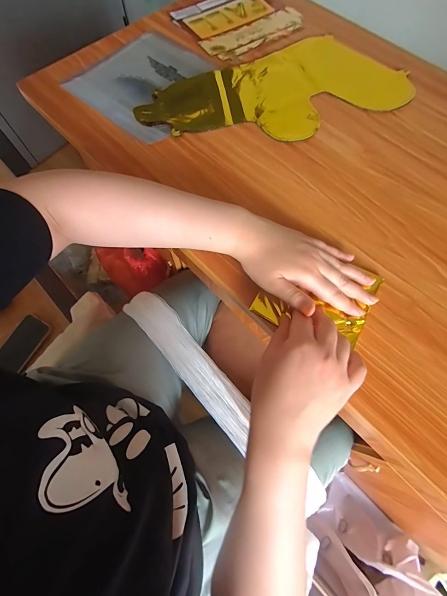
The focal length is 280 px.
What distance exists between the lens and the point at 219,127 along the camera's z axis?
44.5cm

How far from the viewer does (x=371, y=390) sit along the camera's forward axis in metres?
0.301

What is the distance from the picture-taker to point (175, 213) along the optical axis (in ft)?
0.995

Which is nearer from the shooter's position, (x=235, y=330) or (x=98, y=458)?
(x=98, y=458)

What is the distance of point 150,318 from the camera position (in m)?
0.542

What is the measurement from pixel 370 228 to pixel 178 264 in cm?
39.8

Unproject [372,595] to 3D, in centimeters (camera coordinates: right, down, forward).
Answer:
(31.1, 62.4, 59.3)

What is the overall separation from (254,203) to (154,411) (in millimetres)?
355

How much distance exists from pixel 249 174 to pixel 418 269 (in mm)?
256

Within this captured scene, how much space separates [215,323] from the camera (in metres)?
0.649

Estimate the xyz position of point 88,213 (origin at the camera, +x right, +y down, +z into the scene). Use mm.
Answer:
(-144, -90, 301)

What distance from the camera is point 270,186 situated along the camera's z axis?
0.400 metres

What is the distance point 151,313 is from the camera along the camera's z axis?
1.800ft

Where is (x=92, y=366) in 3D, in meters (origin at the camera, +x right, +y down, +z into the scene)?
(-0.228, 0.120, 0.491)

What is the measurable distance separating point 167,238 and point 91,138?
9.80 inches

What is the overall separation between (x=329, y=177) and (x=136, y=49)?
0.411m

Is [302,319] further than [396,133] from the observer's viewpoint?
No

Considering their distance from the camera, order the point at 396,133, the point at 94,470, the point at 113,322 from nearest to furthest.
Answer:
the point at 94,470 → the point at 396,133 → the point at 113,322

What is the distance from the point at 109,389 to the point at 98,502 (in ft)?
0.696

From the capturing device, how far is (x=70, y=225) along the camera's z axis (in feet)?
1.023

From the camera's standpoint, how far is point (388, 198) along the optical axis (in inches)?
15.25

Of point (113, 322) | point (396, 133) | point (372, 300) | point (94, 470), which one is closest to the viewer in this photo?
point (94, 470)

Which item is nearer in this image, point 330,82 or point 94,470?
point 94,470
